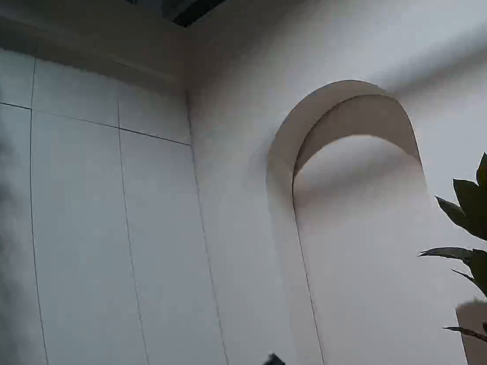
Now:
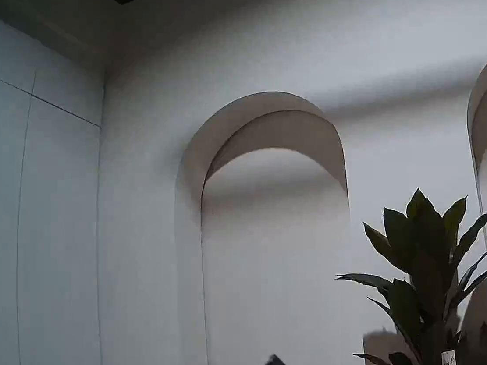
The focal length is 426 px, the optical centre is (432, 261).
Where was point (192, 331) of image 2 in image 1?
[302, 319]
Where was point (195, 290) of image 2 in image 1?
[300, 281]
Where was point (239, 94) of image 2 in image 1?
[308, 90]
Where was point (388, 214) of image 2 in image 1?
[458, 184]
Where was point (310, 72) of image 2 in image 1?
[369, 54]
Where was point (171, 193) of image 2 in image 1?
[264, 196]
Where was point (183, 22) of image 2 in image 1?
[245, 32]
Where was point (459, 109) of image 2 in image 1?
out of view
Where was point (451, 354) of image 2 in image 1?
out of view
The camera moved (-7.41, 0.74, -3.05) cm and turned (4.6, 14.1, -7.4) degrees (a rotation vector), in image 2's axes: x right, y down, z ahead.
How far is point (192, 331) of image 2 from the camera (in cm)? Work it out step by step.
In image 1: (302, 319)
Lens distortion: too large to triangulate
Depth by eye ≈ 175.5 cm
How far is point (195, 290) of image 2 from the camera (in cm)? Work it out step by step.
In image 1: (300, 281)
Lens distortion: too large to triangulate
Depth by eye ≈ 181.4 cm
